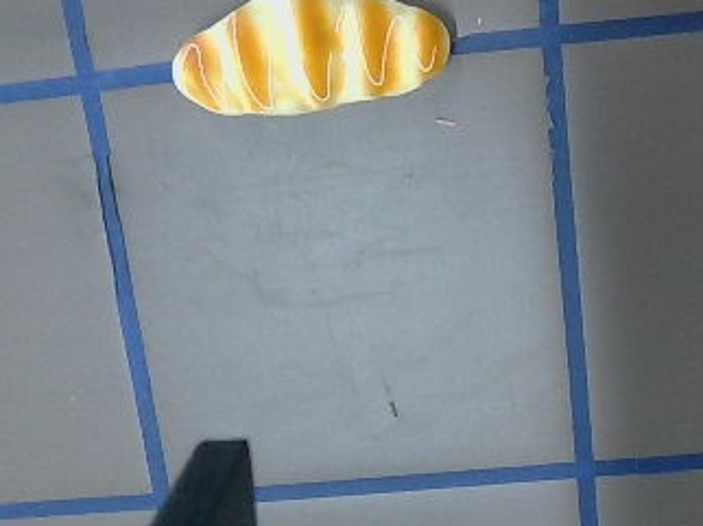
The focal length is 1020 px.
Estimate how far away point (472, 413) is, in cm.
56.1
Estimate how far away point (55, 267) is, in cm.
54.9
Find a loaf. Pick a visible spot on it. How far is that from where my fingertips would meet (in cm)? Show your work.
Where the fingertips would meet: pixel (561, 451), depth ≈ 15.9 cm
Loaf: pixel (313, 51), depth ≈ 49.6 cm
Ahead = object depth - fingertip depth = 49.6 - 15.9 = 33.7 cm
Right of the fingertips ≈ -9.6 cm
Down from the fingertips ≈ -11.3 cm
Distance = sqrt(ahead^2 + right^2 + down^2) = sqrt(33.7^2 + (-9.6)^2 + (-11.3)^2) = 36.8 cm
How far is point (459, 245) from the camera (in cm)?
53.9
